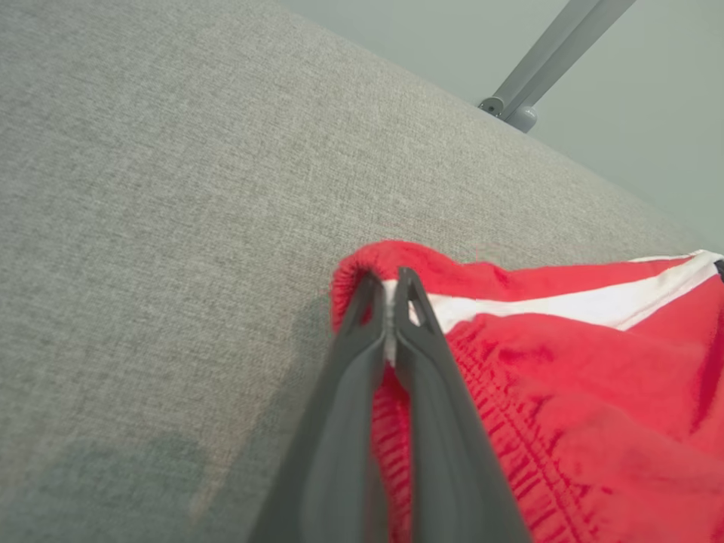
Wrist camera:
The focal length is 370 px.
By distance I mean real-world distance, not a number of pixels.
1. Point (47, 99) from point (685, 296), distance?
Best guess: 33.2 centimeters.
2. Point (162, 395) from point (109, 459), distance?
Best guess: 1.9 centimeters.
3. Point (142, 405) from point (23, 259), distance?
Best guess: 5.6 centimeters.
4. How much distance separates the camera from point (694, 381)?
I'd estimate 17.5 centimeters.
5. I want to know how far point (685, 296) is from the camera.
It's about 21.1 centimeters away.
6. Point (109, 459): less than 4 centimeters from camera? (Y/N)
N
